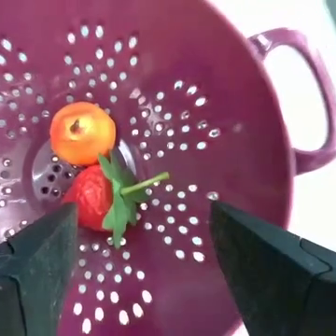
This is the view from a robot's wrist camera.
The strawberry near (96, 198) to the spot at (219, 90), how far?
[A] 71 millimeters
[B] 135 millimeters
A
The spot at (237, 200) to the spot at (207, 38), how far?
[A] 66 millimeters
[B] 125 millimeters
A
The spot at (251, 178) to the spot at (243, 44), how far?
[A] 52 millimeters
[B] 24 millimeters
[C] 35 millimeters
A
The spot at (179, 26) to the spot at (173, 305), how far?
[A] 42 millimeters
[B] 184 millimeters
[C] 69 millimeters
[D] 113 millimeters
D
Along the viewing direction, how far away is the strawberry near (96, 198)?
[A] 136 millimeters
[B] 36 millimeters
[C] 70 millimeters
A
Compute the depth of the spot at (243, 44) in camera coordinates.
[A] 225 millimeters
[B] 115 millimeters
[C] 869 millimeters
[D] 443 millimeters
B
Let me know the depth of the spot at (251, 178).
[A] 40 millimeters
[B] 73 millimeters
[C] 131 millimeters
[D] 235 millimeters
C
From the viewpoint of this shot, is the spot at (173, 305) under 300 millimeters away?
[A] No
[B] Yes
B
